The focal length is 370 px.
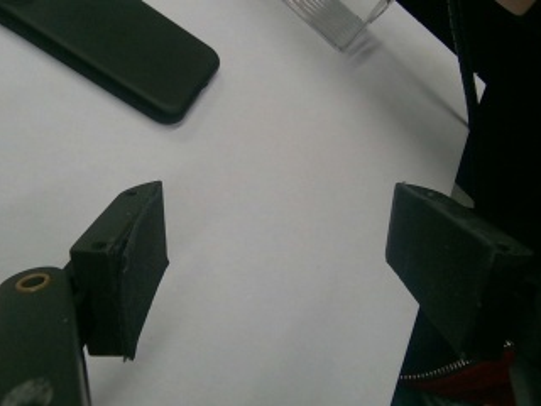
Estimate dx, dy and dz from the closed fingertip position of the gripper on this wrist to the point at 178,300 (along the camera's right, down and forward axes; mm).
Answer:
(-41, 41, 47)

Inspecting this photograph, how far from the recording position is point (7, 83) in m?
0.17

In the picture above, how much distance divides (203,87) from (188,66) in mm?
15

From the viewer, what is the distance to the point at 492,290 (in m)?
0.07

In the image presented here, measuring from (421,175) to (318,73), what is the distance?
12.3cm

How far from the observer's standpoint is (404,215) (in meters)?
0.10

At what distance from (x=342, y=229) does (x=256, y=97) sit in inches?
4.25

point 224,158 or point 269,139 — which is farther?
point 269,139

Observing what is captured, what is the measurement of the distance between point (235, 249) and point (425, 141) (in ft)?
0.81

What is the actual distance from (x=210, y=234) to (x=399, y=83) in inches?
11.58

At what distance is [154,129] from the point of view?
198mm

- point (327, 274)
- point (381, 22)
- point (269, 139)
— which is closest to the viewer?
point (327, 274)

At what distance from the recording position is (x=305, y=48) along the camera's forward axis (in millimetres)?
325

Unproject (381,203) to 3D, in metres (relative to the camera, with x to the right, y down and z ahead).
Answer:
(0.079, 0.001, 0.271)

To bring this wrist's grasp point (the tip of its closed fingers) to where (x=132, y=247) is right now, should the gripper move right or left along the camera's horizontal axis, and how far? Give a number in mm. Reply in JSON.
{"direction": "left", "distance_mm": 29}

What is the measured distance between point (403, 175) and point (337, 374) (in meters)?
0.18

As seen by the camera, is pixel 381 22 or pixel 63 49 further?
pixel 381 22

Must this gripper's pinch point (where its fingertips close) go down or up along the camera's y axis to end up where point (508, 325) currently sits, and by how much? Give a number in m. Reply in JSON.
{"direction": "down", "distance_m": 0.023}

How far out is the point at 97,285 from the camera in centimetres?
6.7

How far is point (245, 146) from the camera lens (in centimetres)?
22.8

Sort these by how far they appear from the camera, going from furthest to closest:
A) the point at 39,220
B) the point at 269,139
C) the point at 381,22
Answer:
1. the point at 381,22
2. the point at 269,139
3. the point at 39,220

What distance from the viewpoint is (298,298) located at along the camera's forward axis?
193 millimetres

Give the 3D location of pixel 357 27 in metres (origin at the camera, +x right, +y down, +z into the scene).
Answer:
(0.091, -0.185, 0.394)

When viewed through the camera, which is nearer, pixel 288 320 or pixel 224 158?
pixel 288 320

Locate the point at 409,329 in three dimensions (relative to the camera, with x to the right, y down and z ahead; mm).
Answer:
(82, 75, 224)

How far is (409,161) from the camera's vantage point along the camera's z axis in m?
0.32

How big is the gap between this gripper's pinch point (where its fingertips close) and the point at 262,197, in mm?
103
